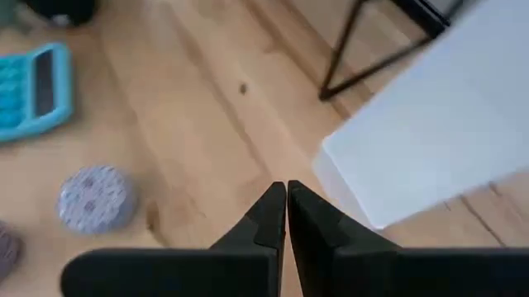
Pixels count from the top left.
The camera is separated from the turquoise plastic calculator by 30.2cm.
You point straight at the turquoise plastic calculator after moving 27.2cm to the left and 3.2cm up.
